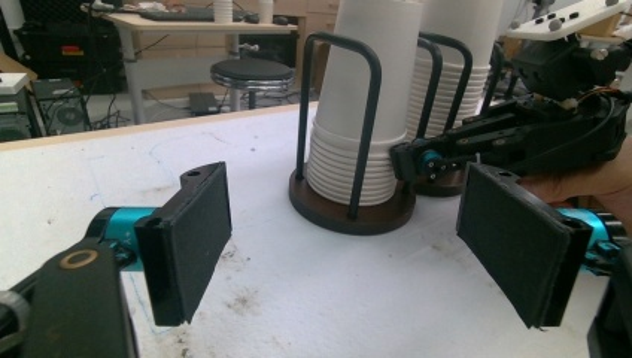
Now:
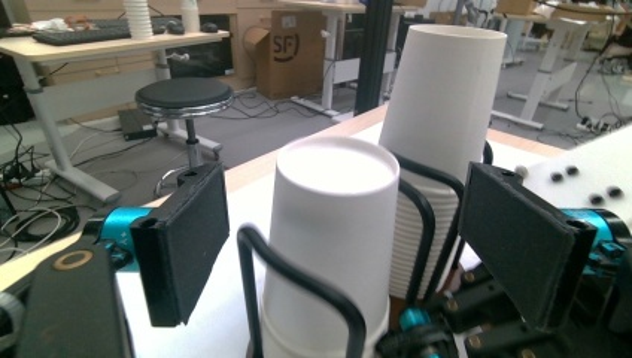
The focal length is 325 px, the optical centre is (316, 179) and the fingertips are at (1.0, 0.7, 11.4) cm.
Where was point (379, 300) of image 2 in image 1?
[397, 126]
